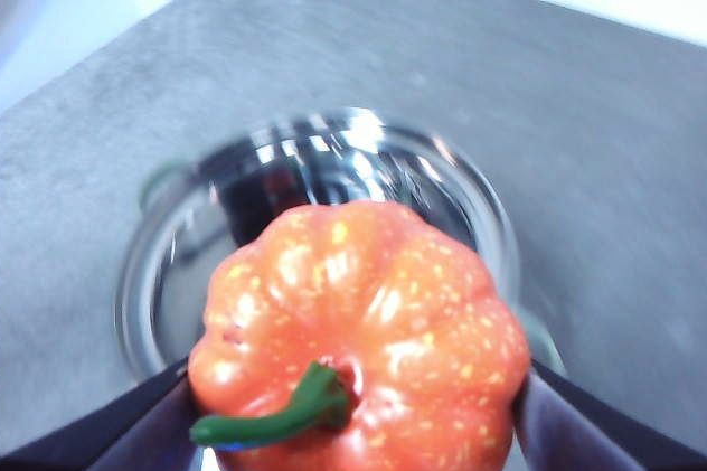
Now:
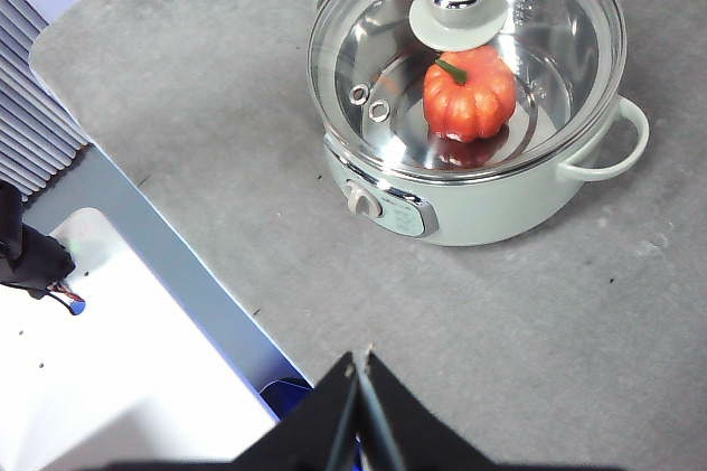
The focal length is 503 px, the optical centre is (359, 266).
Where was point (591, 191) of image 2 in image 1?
hidden
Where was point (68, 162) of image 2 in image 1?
out of view
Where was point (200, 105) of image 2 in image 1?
[27, 306]
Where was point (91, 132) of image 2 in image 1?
out of view
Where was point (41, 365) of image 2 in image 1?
out of view
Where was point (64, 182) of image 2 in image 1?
out of view
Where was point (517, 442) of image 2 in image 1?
out of view
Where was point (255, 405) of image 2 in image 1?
out of view
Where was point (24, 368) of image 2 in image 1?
out of view
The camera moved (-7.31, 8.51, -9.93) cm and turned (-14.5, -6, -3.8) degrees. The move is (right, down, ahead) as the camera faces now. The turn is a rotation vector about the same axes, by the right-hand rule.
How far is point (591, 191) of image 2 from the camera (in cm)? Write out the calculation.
Match in image 1: hidden, so can't triangulate
Depth by eye ≈ 47.4 cm
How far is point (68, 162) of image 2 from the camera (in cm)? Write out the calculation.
Match in image 1: out of view, so can't triangulate
Depth by eye ≈ 157.0 cm
